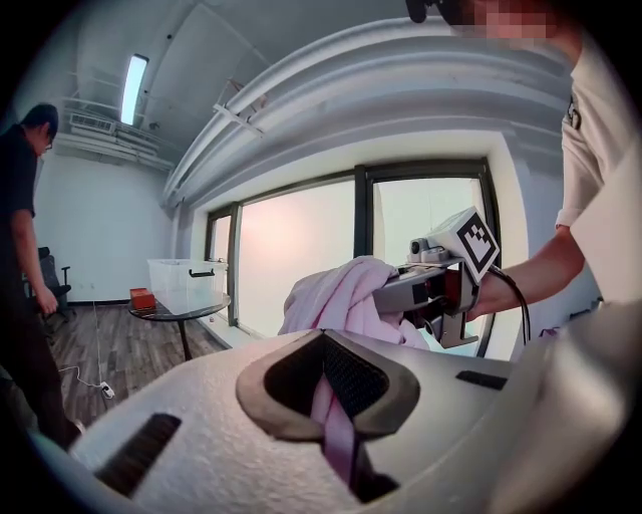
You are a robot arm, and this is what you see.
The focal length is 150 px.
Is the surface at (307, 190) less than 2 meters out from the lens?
Yes.
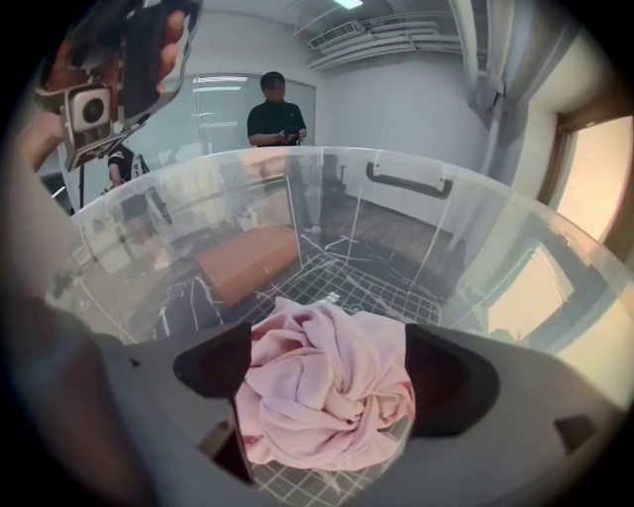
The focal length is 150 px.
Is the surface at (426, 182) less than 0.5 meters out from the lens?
Yes.
